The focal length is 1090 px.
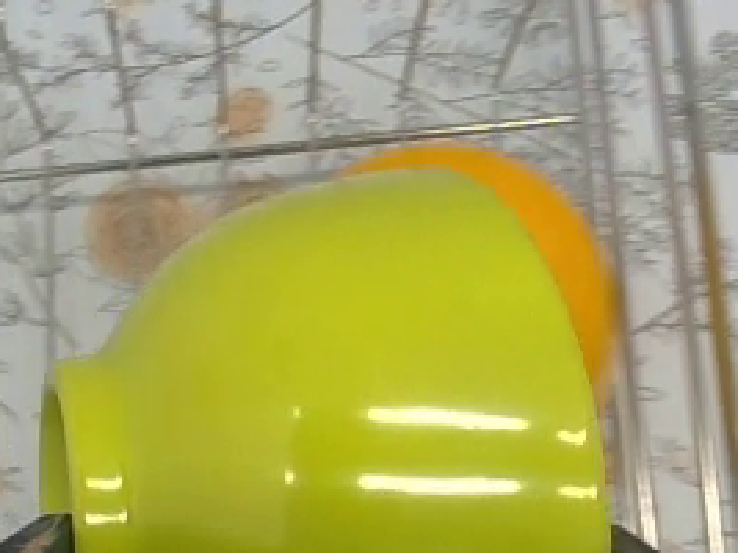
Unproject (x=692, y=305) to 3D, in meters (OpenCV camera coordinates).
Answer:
(0.106, 0.010, 0.360)

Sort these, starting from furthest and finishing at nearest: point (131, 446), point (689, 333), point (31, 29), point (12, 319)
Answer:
point (31, 29), point (12, 319), point (689, 333), point (131, 446)

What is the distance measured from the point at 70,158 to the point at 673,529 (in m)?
0.24

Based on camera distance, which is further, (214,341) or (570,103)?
(570,103)

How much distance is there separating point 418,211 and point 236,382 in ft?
0.12

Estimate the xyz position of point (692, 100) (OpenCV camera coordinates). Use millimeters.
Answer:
(109, -58, 378)

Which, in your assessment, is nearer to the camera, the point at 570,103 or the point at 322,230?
the point at 322,230

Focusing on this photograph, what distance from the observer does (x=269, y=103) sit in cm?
39.7

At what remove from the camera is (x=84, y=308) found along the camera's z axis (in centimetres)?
38.0

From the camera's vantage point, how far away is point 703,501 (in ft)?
1.12

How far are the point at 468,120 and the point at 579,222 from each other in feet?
0.30

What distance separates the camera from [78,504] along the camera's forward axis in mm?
132

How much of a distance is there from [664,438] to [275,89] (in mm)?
182

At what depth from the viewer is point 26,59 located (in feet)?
1.35

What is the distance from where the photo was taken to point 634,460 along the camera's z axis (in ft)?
1.14

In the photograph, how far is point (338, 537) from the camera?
0.12 m

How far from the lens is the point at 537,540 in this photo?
0.404 ft

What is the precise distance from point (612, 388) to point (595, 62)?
0.12m

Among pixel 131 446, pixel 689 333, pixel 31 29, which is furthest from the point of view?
pixel 31 29

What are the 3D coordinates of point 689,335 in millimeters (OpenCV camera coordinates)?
(105, 20, 357)

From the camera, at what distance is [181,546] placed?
12.8cm

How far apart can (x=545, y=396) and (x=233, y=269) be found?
0.04 m

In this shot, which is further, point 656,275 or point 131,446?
point 656,275
